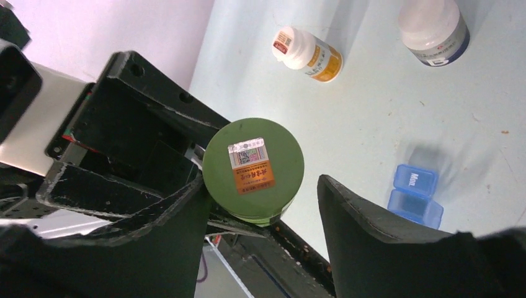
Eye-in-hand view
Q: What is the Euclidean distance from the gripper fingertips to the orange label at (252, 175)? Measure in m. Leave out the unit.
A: 0.026
